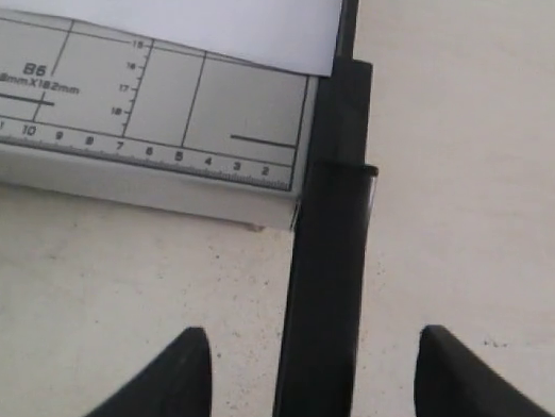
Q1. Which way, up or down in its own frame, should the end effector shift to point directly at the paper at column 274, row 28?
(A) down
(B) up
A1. B

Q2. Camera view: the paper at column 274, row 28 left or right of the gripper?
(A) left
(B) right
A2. A

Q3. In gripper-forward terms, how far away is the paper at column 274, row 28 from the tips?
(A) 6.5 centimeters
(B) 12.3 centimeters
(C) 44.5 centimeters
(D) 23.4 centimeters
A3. B

